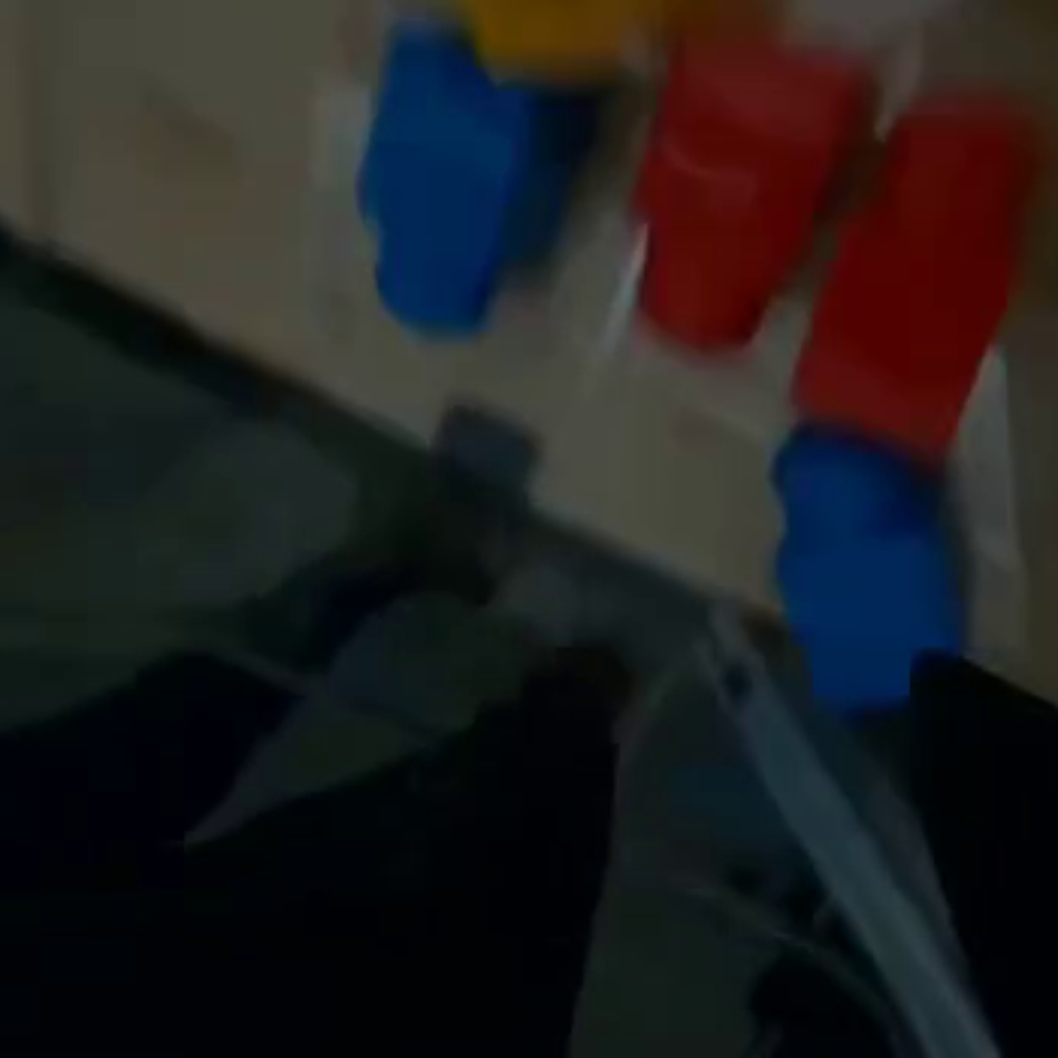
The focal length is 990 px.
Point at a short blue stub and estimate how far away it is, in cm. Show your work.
Location: (866, 563)
Edge pixels: (774, 574), (958, 553)
Span in pixels = sqrt((958 - 774)^2 + (574 - 553)^2) = 185 px
Actual span: about 3.8 cm
Distance from the camera = focal length * actual span / span in pixels = 990 * 3.8 / 185 = 20.3 cm
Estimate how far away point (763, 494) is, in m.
0.24
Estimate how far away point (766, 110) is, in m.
0.17
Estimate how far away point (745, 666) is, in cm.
25.5
